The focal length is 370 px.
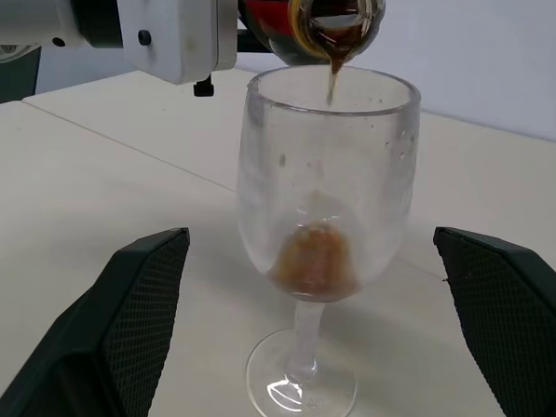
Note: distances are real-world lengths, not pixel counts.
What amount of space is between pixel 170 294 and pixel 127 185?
1.103 ft

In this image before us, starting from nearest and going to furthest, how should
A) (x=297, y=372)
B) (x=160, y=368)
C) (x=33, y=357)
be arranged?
(x=33, y=357) → (x=160, y=368) → (x=297, y=372)

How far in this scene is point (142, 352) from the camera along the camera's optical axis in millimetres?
70

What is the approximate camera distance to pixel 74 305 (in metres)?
0.064

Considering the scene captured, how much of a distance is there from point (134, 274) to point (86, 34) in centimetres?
15.3

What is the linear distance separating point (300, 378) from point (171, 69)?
18.6 cm

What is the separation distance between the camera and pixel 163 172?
0.416 meters

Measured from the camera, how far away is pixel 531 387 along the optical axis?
6.6 cm

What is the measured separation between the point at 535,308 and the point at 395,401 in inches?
7.09

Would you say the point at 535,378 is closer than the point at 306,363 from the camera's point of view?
Yes

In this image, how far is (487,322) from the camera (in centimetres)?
7.9

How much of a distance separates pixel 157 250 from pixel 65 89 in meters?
0.677

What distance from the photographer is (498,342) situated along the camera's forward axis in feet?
0.247

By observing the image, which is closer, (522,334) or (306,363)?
(522,334)

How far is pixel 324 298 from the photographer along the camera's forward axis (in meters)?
0.155

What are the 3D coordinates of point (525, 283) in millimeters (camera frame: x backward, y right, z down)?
(-68, 46, 14)

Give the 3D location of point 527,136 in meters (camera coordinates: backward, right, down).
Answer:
(-0.563, 0.382, -0.111)

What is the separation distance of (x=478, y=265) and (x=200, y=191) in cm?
33.1

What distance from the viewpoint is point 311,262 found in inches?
5.79

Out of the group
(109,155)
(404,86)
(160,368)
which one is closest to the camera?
(160,368)

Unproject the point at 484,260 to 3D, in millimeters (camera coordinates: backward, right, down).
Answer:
(-81, 45, 11)

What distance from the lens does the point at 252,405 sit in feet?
0.692
